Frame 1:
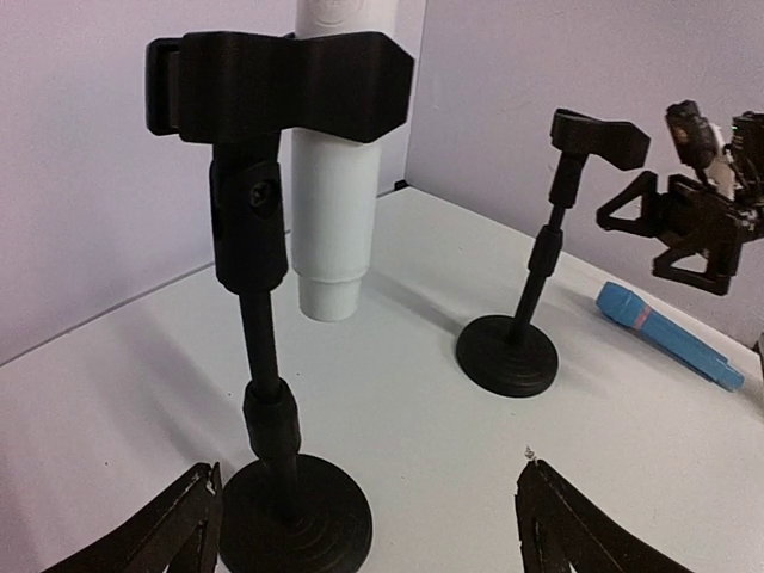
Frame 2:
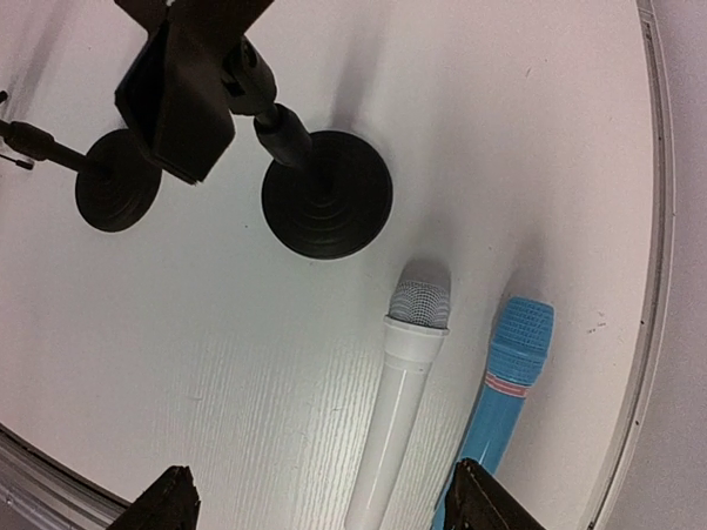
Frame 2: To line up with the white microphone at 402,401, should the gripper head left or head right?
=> right
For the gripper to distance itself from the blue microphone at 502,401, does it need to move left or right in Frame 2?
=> left
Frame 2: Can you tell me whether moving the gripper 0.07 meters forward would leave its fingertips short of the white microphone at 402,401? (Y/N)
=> Y
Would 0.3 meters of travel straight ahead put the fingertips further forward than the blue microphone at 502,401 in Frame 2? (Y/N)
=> Y
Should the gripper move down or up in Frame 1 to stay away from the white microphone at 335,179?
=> down
